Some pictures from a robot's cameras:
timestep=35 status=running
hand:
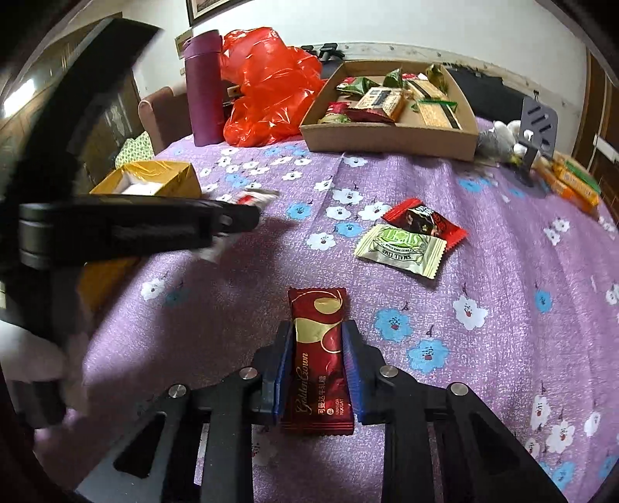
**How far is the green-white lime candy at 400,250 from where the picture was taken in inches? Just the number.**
5.6

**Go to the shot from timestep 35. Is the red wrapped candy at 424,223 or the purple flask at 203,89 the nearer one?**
red wrapped candy

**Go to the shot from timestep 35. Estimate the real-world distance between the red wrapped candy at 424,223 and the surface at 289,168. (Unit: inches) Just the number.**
6.4

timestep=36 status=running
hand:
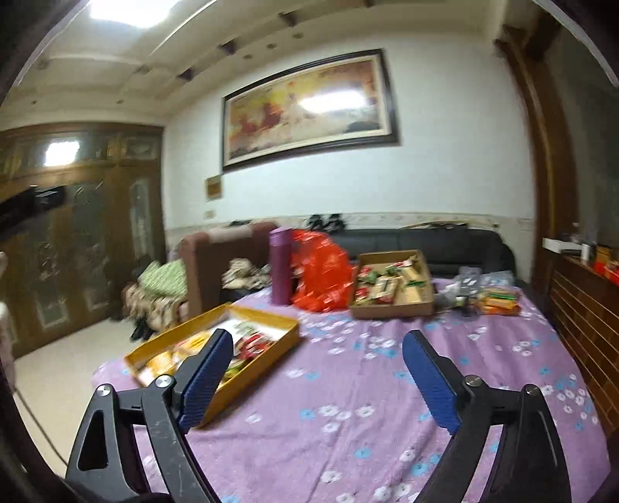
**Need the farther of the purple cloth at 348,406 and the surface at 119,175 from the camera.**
surface at 119,175

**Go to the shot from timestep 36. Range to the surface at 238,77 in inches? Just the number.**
81.4

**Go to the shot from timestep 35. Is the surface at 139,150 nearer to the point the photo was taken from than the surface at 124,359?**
No

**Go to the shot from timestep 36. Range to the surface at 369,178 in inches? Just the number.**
71.5

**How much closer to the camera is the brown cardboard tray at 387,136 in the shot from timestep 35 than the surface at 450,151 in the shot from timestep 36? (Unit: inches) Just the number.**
49.9

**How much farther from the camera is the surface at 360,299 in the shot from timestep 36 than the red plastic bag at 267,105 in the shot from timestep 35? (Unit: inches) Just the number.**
12.3

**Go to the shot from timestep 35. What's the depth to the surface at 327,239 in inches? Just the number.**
6.9

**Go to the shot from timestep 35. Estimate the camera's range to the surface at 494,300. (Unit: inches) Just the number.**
4.9

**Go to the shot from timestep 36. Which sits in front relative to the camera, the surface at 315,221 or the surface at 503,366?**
surface at 503,366

